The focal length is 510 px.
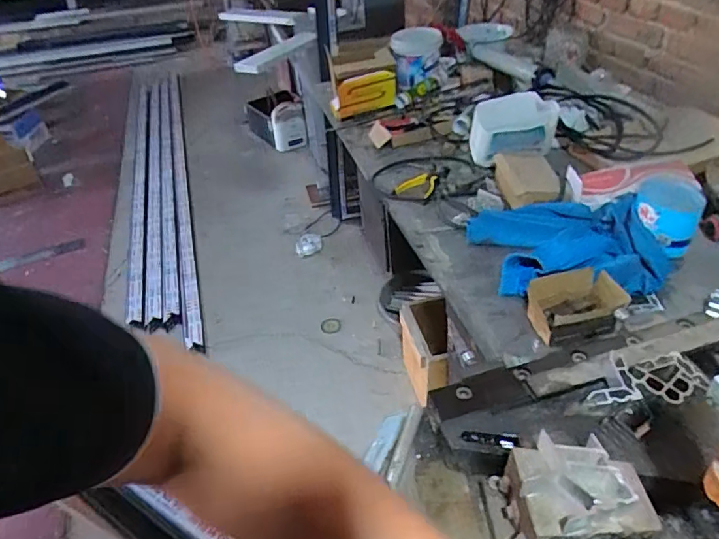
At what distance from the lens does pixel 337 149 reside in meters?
2.413

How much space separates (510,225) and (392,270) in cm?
99.6

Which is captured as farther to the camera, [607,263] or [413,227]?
[413,227]

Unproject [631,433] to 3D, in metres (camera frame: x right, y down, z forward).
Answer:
(0.286, 0.172, 0.544)

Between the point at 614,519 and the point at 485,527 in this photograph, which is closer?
the point at 614,519

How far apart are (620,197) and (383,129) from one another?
2.397ft

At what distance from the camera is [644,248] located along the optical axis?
3.158ft

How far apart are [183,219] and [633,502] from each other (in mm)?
2445

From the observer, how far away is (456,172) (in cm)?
135.2

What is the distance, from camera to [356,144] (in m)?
1.564

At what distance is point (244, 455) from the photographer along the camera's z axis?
0.989 feet

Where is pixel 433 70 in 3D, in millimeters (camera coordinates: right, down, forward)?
(270, -731, 1875)

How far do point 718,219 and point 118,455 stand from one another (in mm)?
1146

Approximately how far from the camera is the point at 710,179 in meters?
1.083

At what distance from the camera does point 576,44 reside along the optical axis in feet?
5.752

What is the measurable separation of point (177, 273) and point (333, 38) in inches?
49.67

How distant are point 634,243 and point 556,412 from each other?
530 mm

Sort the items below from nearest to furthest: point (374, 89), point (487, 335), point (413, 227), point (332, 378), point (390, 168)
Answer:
point (487, 335), point (413, 227), point (390, 168), point (374, 89), point (332, 378)

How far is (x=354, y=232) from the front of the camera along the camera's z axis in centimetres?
245.8

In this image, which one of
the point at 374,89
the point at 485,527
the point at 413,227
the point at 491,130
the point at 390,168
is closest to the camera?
the point at 485,527

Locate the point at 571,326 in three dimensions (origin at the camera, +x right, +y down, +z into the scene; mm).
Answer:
(356, 97, 869)

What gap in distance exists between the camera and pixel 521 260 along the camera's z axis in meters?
1.009
